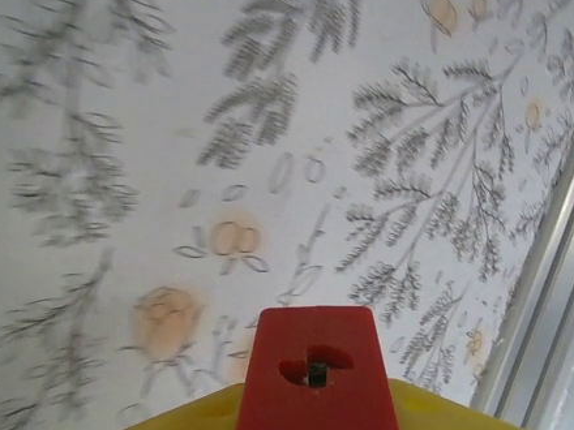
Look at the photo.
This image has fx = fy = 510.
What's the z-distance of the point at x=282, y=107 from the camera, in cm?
13.4 centimetres
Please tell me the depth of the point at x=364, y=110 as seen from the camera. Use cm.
15.1 centimetres
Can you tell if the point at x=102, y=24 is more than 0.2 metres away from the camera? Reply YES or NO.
NO
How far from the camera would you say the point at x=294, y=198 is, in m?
0.142 metres
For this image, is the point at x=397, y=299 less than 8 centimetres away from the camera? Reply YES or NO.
NO
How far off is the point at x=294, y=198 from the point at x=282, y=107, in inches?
1.0 inches
